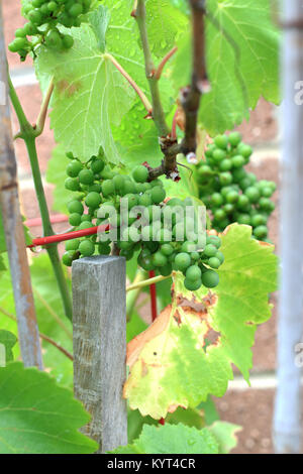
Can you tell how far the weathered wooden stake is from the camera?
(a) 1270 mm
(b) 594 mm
b
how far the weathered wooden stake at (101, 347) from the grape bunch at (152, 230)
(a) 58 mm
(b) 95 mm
b
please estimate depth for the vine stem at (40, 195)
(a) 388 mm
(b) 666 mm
b
